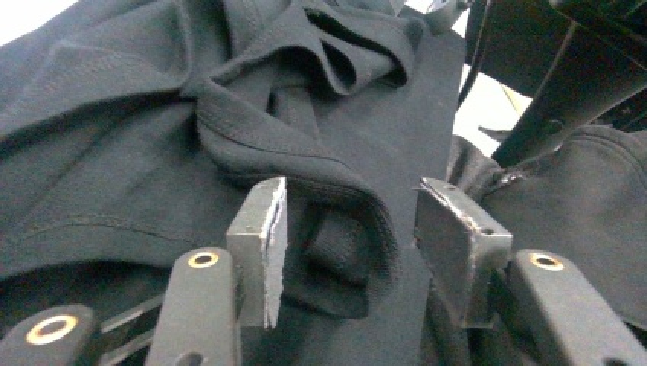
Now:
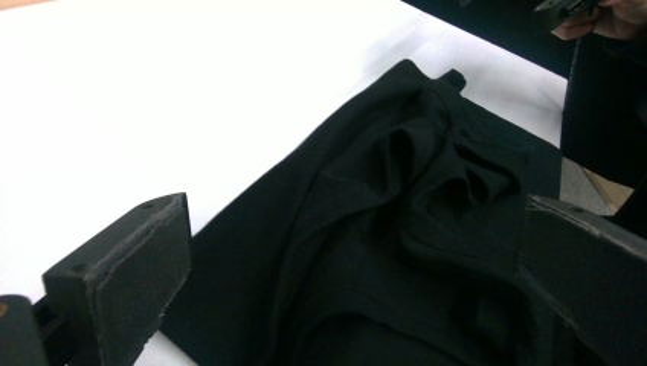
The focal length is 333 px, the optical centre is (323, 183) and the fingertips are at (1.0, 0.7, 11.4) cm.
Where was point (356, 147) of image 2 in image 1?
[143, 9]
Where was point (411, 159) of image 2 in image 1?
[228, 23]
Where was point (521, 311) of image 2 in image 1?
[377, 225]
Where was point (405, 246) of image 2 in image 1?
[206, 147]
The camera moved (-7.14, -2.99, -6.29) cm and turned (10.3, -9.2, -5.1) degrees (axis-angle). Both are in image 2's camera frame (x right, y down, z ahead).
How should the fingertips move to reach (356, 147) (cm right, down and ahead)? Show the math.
Same point in image 1: (143, 9)
Lens distortion: small
With the camera's turn undone = (143, 9) rotated by (-10.3, 9.2, 5.1) degrees = (228, 77)
Parallax in x = 228 − 356 = -128 px
Pixels from centre = 228 − 323 = -95 px
Depth = (focal length × move right − pixels from centre × move ahead) ÷ parallax = (333 × (-7.14) − (-95) × (-6.29)) ÷ (-128) = (-2377.62 − 597.55) ÷ (-128) = -2975.17 ÷ (-128) = 23.2 cm
Right of the camera = (x − centre x) × depth ÷ focal length = (356 − 323) × 23.2 ÷ 333 = 2.3 cm
Down from the camera = (y − centre y) × depth ÷ focal length = (147 − 183) × 23.2 ÷ 333 = -2.5 cm
From the fingertips = (right, down, depth) − fingertips = (2.3, -2.5, 23.2) − (1.0, 0.7, 11.4) = (1.3, -3.2, 11.8) cm
Would the fingertips close on that exact spot? no
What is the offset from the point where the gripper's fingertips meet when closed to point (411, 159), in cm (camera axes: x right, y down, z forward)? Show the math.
Same point in image 1: (228, 23)
Lens distortion: small
With the camera's turn undone = (228, 23) rotated by (-10.3, 9.2, 5.1) degrees = (299, 90)
Parallax in x = 299 − 411 = -112 px
Pixels from centre = 299 − 323 = -24 px
Depth = (focal length × move right − pixels from centre × move ahead) ÷ parallax = (333 × (-7.14) − (-24) × (-6.29)) ÷ (-112) = (-2377.62 − 150.96) ÷ (-112) = -2528.58 ÷ (-112) = 22.6 cm
Right of the camera = (x − centre x) × depth ÷ focal length = (411 − 323) × 22.6 ÷ 333 = 6.0 cm
Down from the camera = (y − centre y) × depth ÷ focal length = (159 − 183) × 22.6 ÷ 333 = -1.6 cm
From the fingertips = (right, down, depth) − fingertips = (6.0, -1.6, 22.6) − (1.0, 0.7, 11.4) = (5.0, -2.3, 11.2) cm
Would the fingertips close on that exact spot? no
